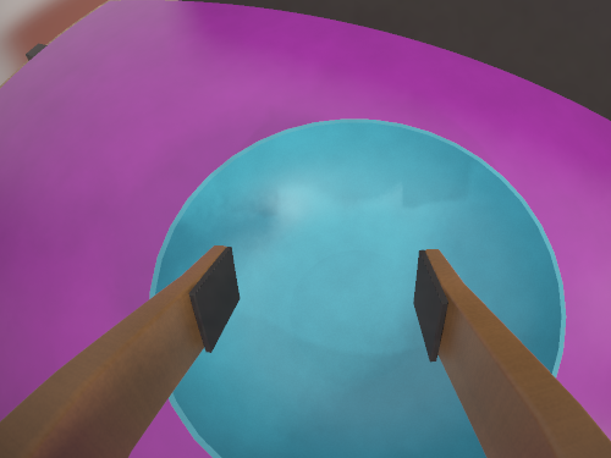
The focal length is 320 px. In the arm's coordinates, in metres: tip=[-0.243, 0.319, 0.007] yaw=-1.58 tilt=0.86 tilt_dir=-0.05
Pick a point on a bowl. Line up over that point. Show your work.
Bowl: at (347, 297)
Spot straight below the gripper: (327, 315)
Error right in the picture ≈ 0.012 m
Error up in the picture ≈ 0.011 m
Picture right, in the arm's axes = (cos(yaw), sin(yaw)) = (cos(-1.58), sin(-1.58)) = (-0.009, -1.000)
Picture up, in the arm's axes = (-sin(yaw), cos(yaw)) = (1.000, -0.009)
Move = error right × picture right + error up × picture up = 0.012 × (-0.009, -1.000) + 0.011 × (1.000, -0.009) = (0.011, -0.012) m
Target = tip + move = (-0.243, 0.319) + (0.011, -0.012) = (-0.232, 0.307) m
Length of the move = √(0.011² + (-0.012)²) = 0.016 m
Lined up before the move (within 0.02 m)? 0.016 < 0.02, so yes
